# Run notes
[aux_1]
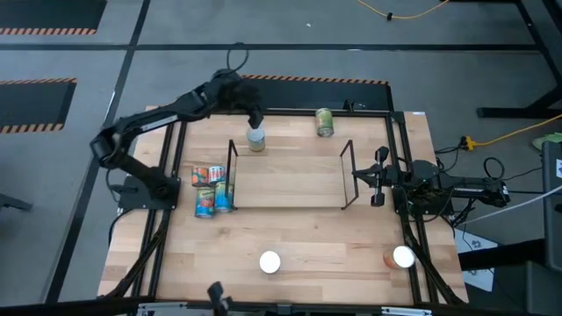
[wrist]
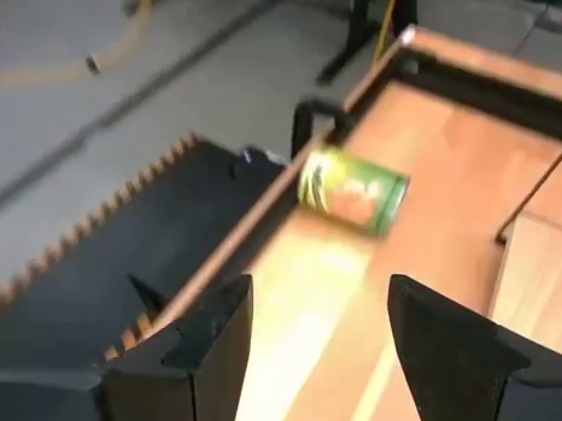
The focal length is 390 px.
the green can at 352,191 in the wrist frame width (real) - 6.5 cm.
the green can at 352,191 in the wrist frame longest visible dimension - 10.1 cm.
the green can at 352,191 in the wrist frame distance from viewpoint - 38.7 cm.
